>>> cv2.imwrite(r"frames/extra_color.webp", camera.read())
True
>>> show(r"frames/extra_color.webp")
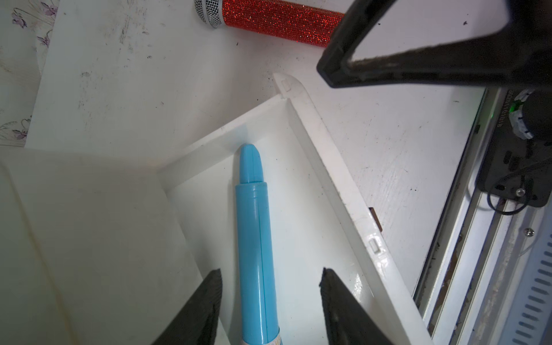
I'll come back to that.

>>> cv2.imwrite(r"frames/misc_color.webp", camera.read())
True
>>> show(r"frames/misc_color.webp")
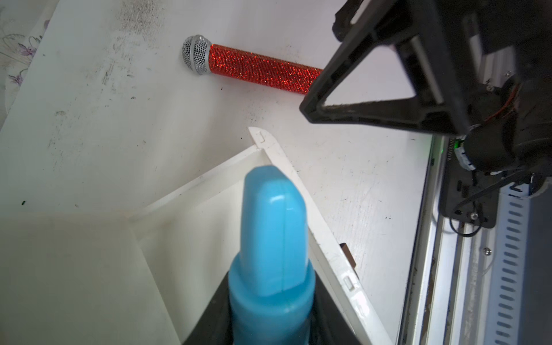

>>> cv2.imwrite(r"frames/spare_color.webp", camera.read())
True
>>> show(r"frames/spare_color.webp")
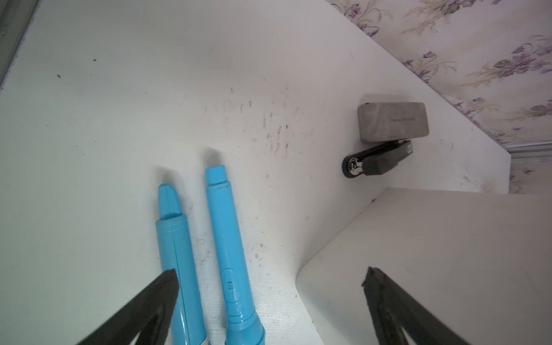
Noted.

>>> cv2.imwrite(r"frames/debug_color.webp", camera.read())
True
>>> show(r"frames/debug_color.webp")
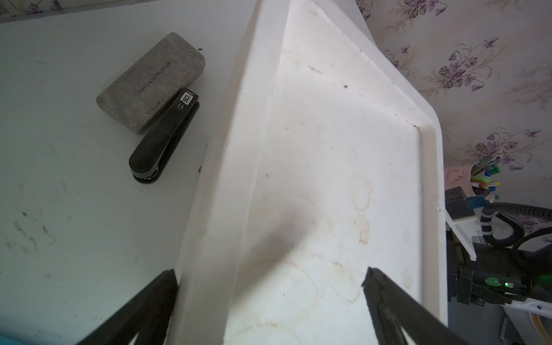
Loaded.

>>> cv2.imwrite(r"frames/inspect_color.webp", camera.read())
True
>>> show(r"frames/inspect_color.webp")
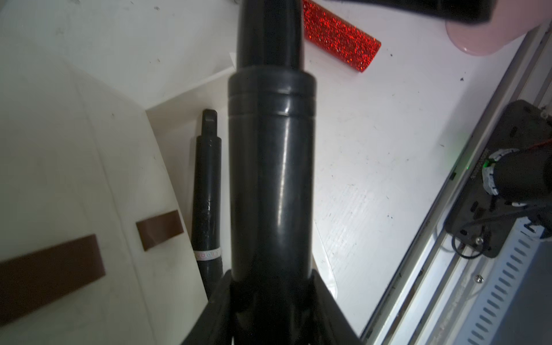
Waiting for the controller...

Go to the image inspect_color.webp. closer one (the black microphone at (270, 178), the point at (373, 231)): black microphone at (270, 178)
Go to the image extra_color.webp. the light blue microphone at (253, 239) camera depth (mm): 171
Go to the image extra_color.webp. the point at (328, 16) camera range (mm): 245
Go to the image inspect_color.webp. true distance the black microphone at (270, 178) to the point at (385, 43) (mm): 331
